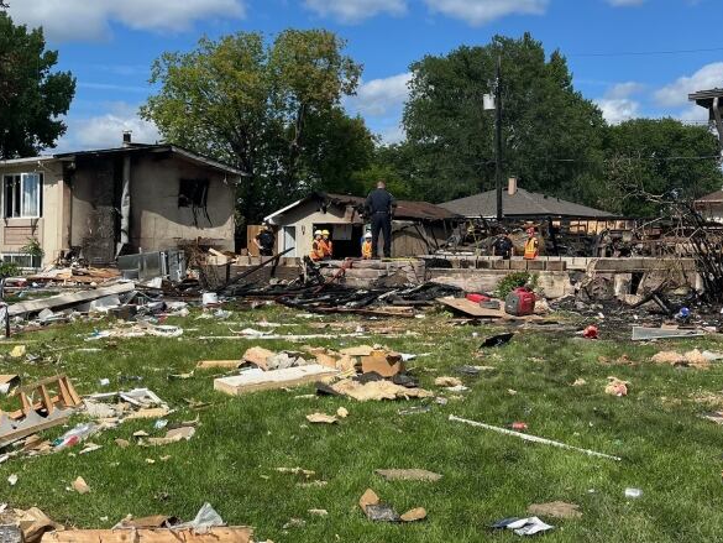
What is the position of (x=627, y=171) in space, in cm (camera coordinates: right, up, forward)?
(672, 254, 2095)

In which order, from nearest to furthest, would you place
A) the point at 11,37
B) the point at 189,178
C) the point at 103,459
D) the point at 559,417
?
the point at 103,459 → the point at 559,417 → the point at 189,178 → the point at 11,37

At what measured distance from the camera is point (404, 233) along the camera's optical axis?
31402 mm

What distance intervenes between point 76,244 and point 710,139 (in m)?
68.5

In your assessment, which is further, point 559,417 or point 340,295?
point 340,295

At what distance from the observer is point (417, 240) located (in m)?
31.9

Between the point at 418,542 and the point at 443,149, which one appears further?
the point at 443,149

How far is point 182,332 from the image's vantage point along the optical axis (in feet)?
40.8

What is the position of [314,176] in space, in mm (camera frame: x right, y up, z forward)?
(-3227, 6521, 55343)

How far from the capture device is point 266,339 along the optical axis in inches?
451

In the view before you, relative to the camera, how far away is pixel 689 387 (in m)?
8.24

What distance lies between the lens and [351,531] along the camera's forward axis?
4258 mm

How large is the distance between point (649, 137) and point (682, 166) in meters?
6.37

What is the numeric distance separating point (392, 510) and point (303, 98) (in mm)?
47215

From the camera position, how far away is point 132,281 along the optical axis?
61.9 ft

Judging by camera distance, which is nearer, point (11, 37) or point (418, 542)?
point (418, 542)

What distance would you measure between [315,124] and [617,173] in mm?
33498

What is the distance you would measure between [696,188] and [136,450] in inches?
690

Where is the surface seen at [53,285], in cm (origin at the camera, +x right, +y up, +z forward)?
(-811, -36, 2090)

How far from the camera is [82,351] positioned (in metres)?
10.2

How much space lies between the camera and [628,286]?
17.7m

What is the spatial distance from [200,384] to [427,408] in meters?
2.41

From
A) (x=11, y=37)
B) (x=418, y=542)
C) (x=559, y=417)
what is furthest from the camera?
(x=11, y=37)
